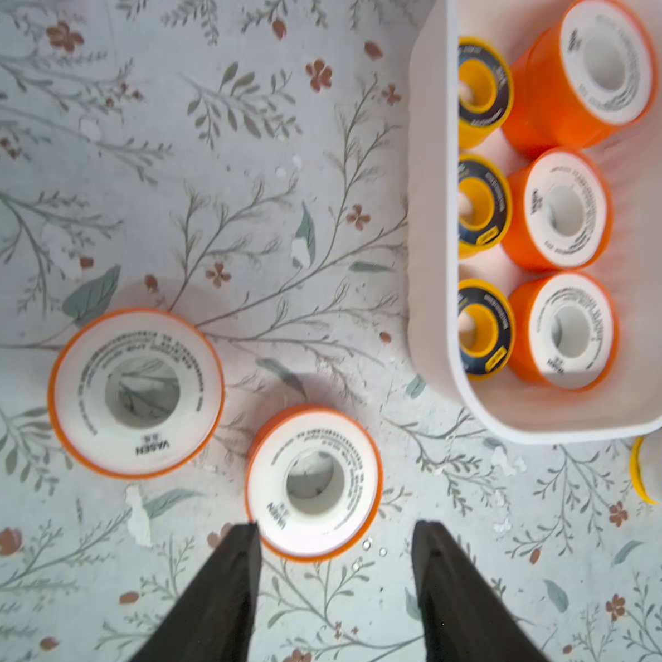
(1) From the wrist camera's point of view, how high or low is the orange roll near (556,235) relative to the gripper's aim?
(1) 3.3 cm up (2) 3.3 cm down
Solution: 1
(2) From the wrist camera's point of view, how high or low is the shallow white plastic storage tub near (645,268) relative to the gripper's aim?
Solution: 1.6 cm up
(3) distance left right from fingers to the black-faced yellow roll near (485,314)?
(1) 8.3 cm right (2) 8.3 cm left
Solution: 1
(4) Check whether the orange-rimmed spool near (314,475) sits less than 5 cm away from the jaw tips.
(1) Yes (2) No
Solution: 2
